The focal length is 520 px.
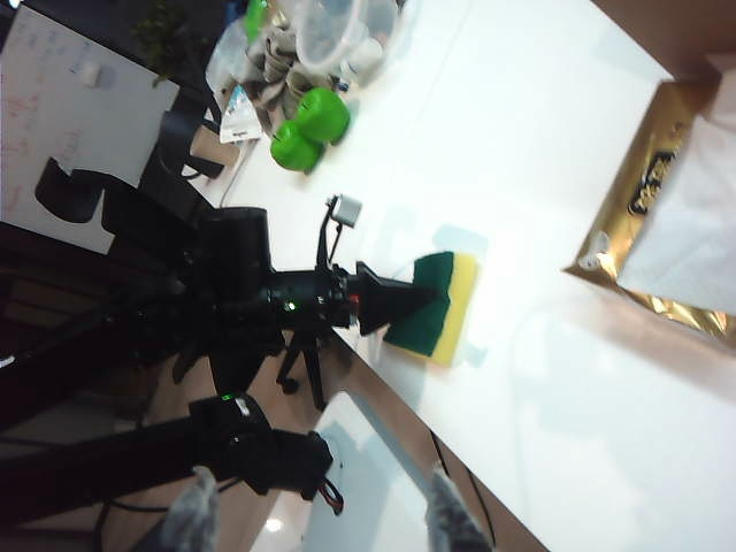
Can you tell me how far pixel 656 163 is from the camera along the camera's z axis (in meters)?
0.296

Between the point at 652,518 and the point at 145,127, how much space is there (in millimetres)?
3712

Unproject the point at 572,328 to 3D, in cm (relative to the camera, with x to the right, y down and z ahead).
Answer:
(14.3, 3.9, 38.1)

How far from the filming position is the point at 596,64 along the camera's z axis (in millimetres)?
443

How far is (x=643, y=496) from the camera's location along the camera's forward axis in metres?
0.307

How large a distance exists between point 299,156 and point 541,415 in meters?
0.612

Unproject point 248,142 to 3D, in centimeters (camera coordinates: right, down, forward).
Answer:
(-30.7, -32.3, 128.0)

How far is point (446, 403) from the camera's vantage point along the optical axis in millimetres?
459

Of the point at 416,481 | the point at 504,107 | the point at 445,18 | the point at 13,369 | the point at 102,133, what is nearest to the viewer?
the point at 13,369

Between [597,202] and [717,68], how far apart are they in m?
0.125

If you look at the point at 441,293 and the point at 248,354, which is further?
the point at 248,354

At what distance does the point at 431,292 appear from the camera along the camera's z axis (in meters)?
0.491

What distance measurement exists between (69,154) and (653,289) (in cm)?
371.9

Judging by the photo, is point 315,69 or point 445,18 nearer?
point 445,18

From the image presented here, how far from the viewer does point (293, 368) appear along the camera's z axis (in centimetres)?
244.0

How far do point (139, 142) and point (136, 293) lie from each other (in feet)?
11.159

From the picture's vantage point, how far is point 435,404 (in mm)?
470

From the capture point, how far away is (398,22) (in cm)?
78.9

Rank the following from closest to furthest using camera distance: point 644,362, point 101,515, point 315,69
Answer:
point 644,362 < point 315,69 < point 101,515

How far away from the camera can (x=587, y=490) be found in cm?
33.5

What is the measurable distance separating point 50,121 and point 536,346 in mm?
3608

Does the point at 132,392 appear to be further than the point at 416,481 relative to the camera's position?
Yes

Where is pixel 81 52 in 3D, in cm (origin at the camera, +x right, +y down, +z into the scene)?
(-175.8, -133.0, 314.2)
